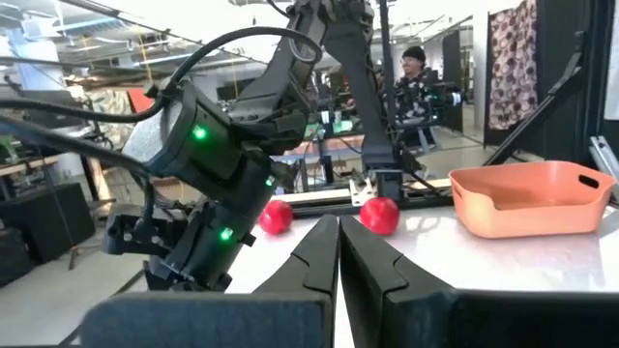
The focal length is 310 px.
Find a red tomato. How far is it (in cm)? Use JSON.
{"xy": [379, 209], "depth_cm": 52.9}
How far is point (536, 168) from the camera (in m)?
0.543
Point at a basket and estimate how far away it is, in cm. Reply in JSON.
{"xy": [536, 198], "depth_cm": 54.7}
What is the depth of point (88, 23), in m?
4.248
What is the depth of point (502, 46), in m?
3.406
